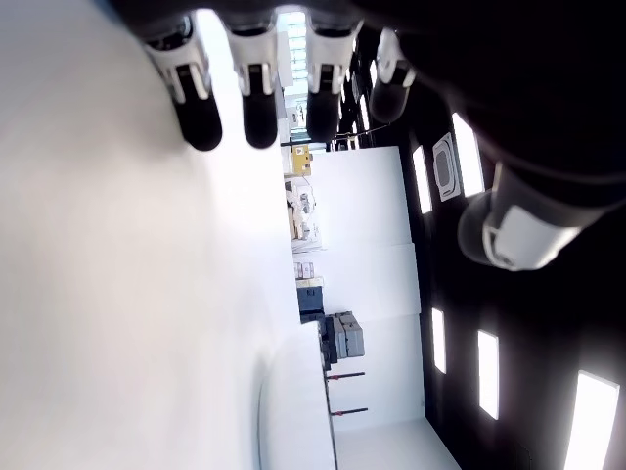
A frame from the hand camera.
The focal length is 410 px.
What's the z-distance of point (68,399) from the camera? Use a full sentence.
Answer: From the viewpoint of this photo, point (68,399) is 5.4 cm away.
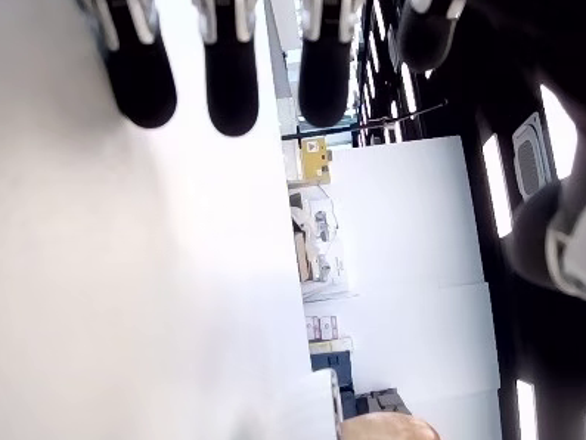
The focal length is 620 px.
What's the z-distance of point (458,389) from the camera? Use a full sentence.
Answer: From the viewpoint of this photo, point (458,389) is 406.5 cm away.
